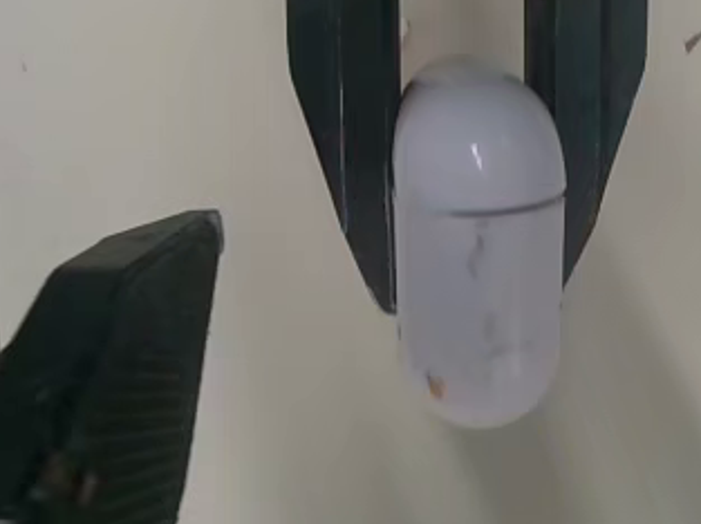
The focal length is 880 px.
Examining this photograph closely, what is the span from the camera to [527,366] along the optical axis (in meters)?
0.107

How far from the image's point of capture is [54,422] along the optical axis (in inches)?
2.59

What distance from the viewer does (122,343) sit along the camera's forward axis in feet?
0.241

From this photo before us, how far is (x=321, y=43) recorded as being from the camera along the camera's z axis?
0.125 meters

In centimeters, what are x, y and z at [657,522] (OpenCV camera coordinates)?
(6.3, 5.4, 18.4)

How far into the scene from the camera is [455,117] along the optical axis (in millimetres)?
105

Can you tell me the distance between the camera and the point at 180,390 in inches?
3.41

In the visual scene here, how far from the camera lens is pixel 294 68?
0.419 feet

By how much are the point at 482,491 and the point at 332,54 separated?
11.4 cm

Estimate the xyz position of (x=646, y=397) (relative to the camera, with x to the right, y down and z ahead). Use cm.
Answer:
(6.3, 2.9, 18.7)

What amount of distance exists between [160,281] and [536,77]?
0.222ft

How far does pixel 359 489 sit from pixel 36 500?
148 mm

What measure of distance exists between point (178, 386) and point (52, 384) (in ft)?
0.063

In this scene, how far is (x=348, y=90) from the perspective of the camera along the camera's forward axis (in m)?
0.124

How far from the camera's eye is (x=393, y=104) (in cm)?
12.3

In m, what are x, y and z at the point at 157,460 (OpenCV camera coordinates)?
(-0.016, 0.017, 0.080)
